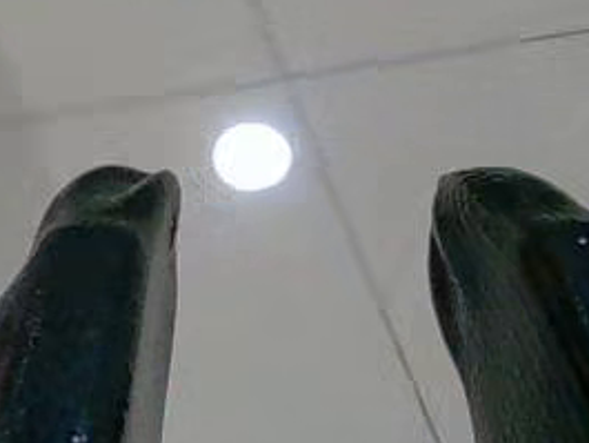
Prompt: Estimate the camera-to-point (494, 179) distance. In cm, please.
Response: 9.4

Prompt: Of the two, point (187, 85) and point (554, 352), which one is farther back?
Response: point (187, 85)

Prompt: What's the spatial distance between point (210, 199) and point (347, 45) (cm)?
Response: 26.7

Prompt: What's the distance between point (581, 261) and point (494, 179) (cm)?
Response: 2.3

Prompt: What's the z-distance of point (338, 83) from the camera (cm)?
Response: 101.2

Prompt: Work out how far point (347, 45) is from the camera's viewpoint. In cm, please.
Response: 104.0

